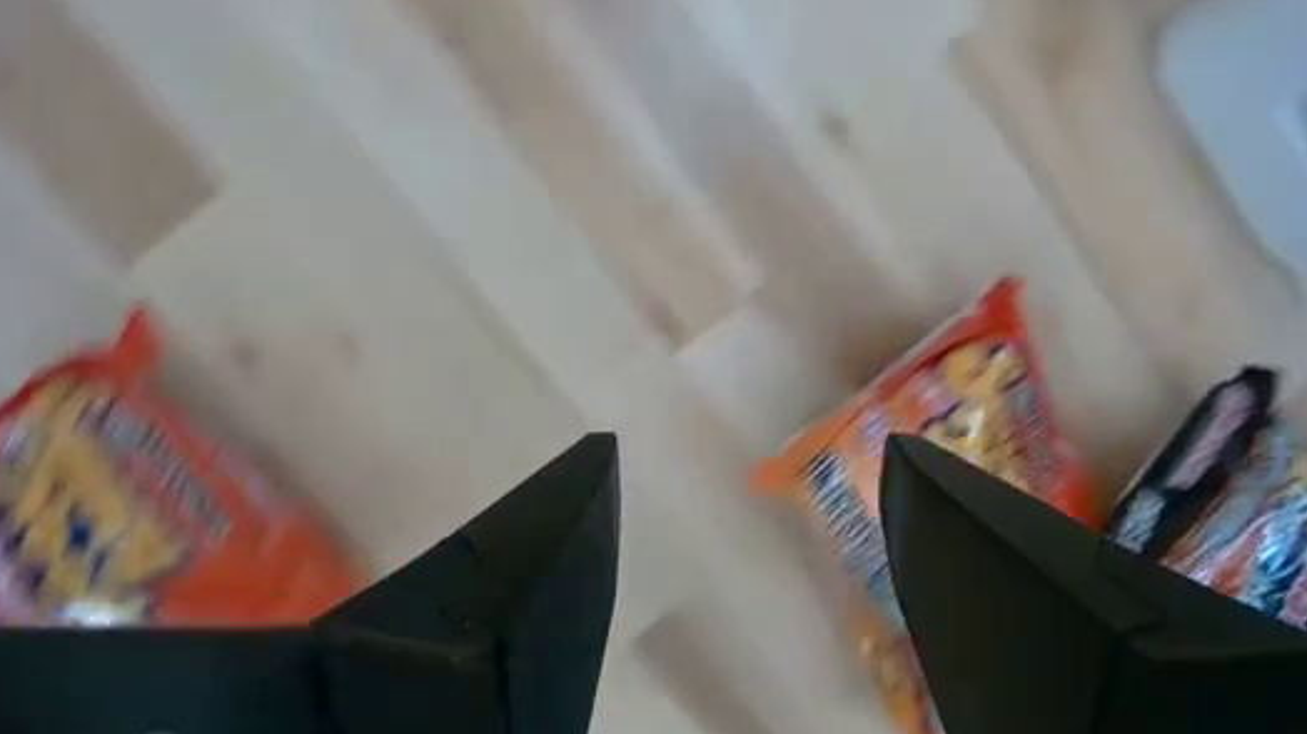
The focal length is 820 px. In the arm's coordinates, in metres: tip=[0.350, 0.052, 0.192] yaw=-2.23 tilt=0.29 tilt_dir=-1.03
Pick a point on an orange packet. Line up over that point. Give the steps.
Orange packet: pixel (959, 393)
Where the gripper would land: (655, 333)
Offset right in the image ≈ 0.105 m
Offset up in the image ≈ -0.018 m
Image right, in the arm's axes = (cos(yaw), sin(yaw)) = (cos(-2.23), sin(-2.23)) = (-0.612, -0.790)
Image up, in the arm's axes = (-sin(yaw), cos(yaw)) = (0.790, -0.612)
Move = offset right × image right + offset up × image up = 0.105 × (-0.612, -0.790) + (-0.018) × (0.790, -0.612) = (-0.078, -0.072) m
Goal = tip + move = (0.350, 0.052) + (-0.078, -0.072) = (0.272, -0.020) m
Distance to move = √((-0.078)² + (-0.072)²) = 0.106 m
Lined up before the move (within 0.02 m)? 0.106 ≥ 0.02, so no
